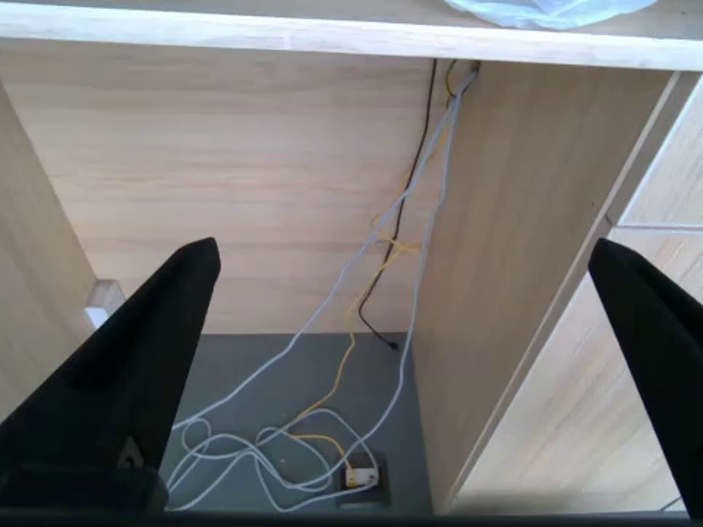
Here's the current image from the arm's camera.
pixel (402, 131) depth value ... 34 in.
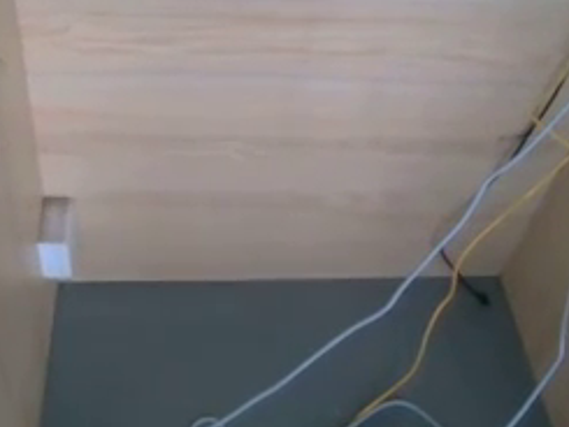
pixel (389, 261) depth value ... 50 in.
